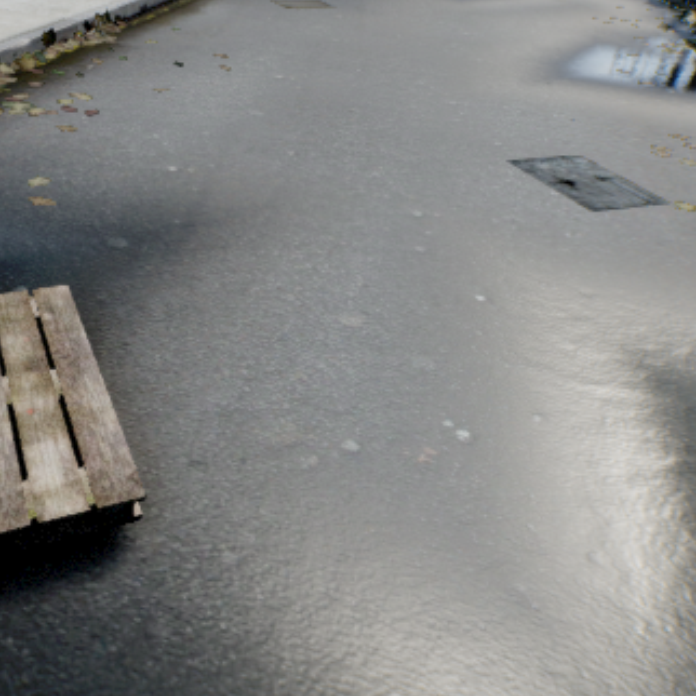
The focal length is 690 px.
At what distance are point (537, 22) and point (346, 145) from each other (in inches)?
265

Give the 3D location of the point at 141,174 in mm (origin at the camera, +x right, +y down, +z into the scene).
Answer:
(-1423, -1195, 4551)

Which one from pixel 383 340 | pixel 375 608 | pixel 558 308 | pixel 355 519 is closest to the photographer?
pixel 375 608

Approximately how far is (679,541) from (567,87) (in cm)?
628

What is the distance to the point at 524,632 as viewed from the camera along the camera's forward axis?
89.3 inches

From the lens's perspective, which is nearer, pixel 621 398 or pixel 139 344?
pixel 139 344

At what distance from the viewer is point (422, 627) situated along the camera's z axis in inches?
86.7

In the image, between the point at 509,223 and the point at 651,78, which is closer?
the point at 509,223

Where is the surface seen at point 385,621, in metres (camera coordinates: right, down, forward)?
(0.10, 0.84, 2.19)

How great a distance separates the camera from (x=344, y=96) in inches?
260

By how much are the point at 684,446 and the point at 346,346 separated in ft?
4.76

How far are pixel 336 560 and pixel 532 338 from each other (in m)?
1.79

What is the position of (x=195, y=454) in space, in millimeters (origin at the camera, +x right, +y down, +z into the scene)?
(-589, 408, 2584)

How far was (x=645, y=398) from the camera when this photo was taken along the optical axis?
3390mm

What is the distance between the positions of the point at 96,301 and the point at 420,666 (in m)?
2.19

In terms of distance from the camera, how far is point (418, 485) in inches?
106

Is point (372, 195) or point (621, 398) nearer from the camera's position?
point (621, 398)

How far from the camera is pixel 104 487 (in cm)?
217

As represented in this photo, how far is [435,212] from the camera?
4.71m

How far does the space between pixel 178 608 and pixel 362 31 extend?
335 inches

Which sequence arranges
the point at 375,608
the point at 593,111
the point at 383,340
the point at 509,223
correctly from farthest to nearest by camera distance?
the point at 593,111
the point at 509,223
the point at 383,340
the point at 375,608

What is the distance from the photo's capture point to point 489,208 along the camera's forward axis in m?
4.90

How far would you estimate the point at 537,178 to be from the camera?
216 inches
